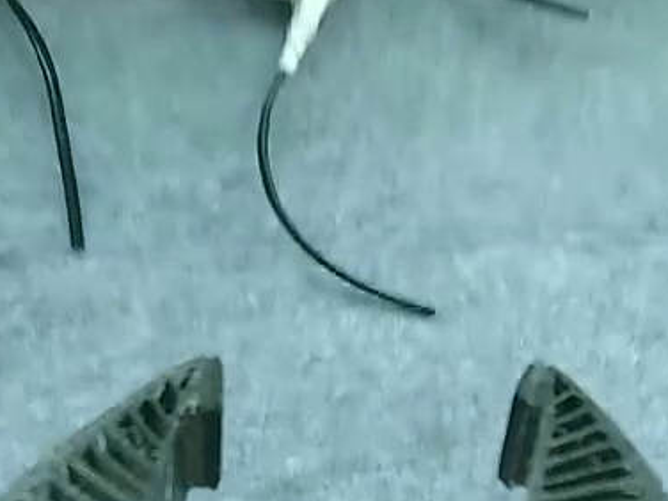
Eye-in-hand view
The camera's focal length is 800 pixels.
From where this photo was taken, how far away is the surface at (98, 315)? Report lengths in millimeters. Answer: 303 millimeters
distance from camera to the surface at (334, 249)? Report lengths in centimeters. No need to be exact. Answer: 31 centimeters
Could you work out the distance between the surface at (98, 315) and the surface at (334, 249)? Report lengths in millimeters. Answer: 94 millimeters
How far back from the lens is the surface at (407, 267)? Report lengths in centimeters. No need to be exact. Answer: 31 centimeters
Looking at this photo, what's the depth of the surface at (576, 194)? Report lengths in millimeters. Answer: 321 millimeters
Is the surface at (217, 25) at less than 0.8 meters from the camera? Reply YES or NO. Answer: YES
